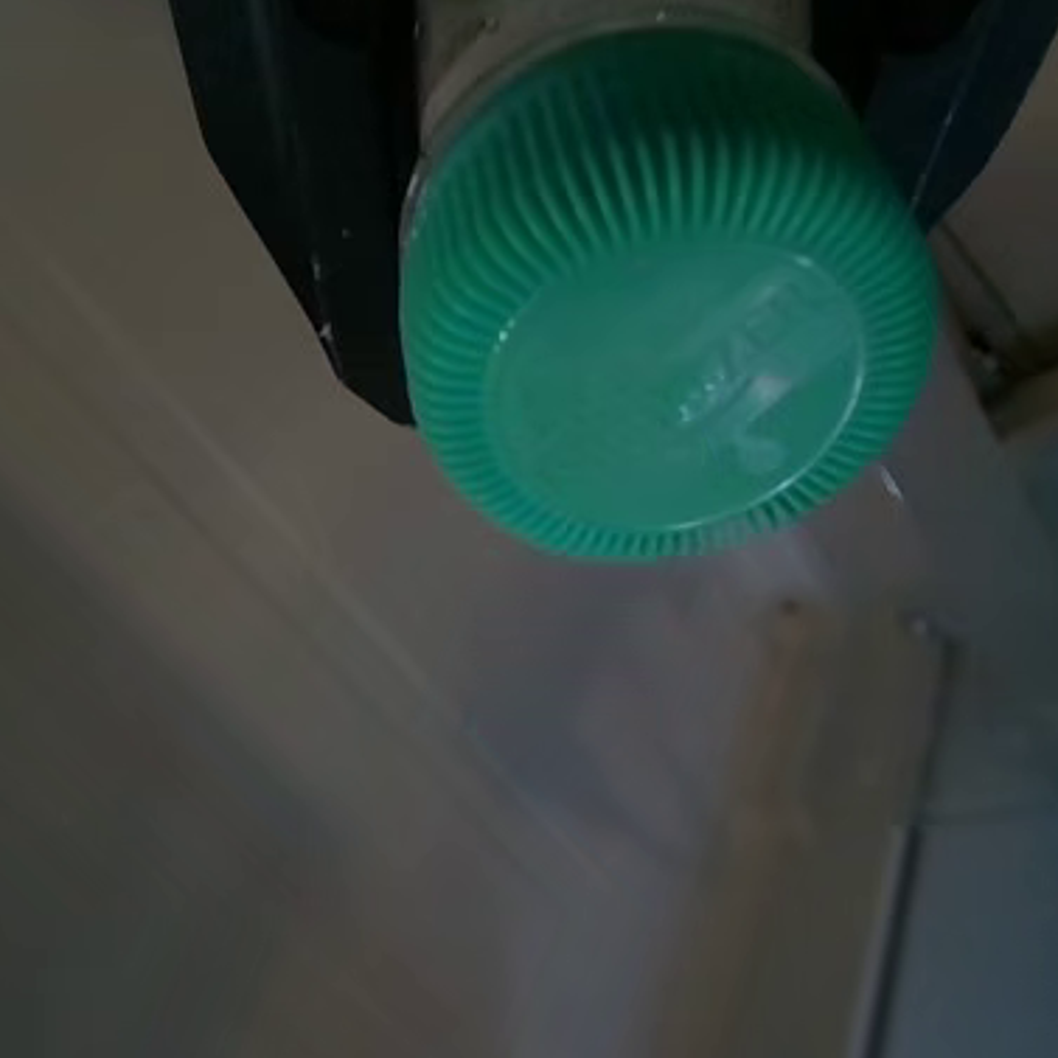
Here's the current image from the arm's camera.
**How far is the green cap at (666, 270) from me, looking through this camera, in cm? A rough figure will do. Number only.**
6

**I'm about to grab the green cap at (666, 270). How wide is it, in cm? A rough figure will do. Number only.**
3

